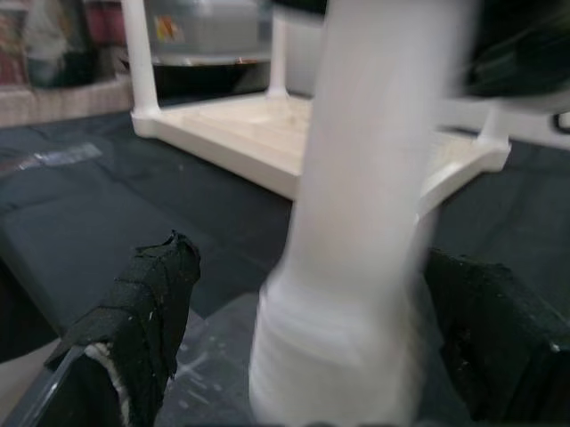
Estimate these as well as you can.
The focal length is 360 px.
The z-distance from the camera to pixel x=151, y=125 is 610 mm.
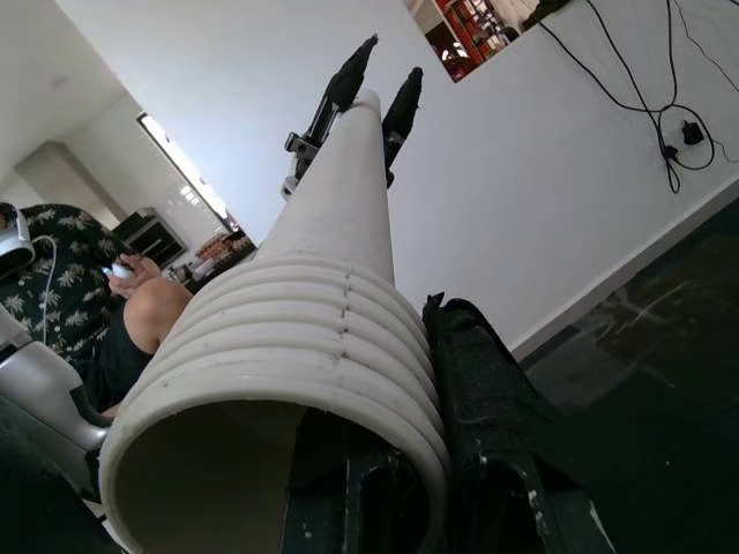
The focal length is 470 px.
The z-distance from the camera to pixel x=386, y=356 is 63 mm.
